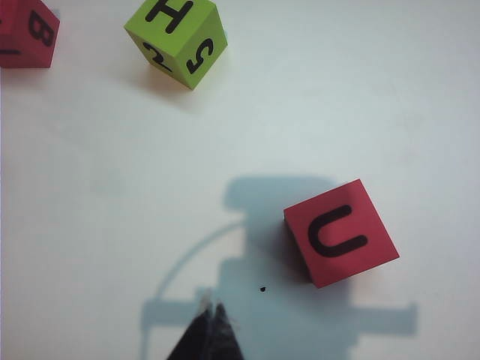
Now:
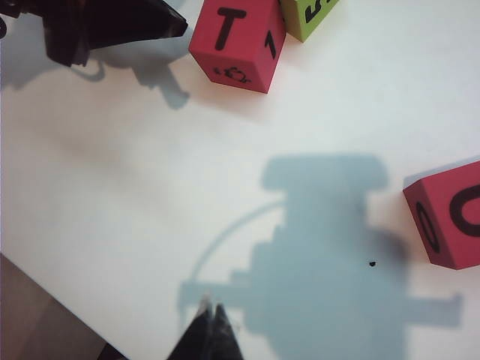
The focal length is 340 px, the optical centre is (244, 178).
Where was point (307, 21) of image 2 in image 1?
[193, 68]
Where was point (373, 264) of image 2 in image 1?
[263, 289]
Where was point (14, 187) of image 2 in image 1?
out of view
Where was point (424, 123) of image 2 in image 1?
[299, 156]
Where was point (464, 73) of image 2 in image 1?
[330, 112]
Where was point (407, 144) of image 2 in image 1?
[286, 176]
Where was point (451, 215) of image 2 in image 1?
[310, 239]
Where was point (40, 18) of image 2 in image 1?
out of view
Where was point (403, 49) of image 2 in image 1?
[280, 92]
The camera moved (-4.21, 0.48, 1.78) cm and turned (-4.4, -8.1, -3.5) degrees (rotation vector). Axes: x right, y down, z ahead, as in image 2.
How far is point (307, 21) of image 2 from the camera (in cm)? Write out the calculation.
Same point in image 1: (193, 68)
Lens distortion: small
Without the rotation = (193, 68) rotated by (4.4, 8.1, 3.5) degrees = (248, 38)
Disparity in x = 248 - 307 = -59 px
Pixels from centre = 248 - 244 = 4 px
Depth = (focal length * move right - pixels from centre * move ahead) / disparity = (340 * (-4.21) - 4 * 1.78) / (-59) = (-1431.4 - 7.12) / (-59) = -1438.52 / (-59) = 24.4 cm
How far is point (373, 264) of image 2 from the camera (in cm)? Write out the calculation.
Same point in image 1: (263, 289)
Lens distortion: small
Without the rotation = (263, 289) rotated by (4.4, 8.1, 3.5) degrees = (305, 265)
Disparity in x = 305 - 373 = -68 px
Pixels from centre = 305 - 244 = 61 px
Depth = (focal length * move right - pixels from centre * move ahead) / disparity = (340 * (-4.21) - 61 * 1.78) / (-68) = (-1431.4 - 108.58) / (-68) = -1539.98 / (-68) = 22.6 cm
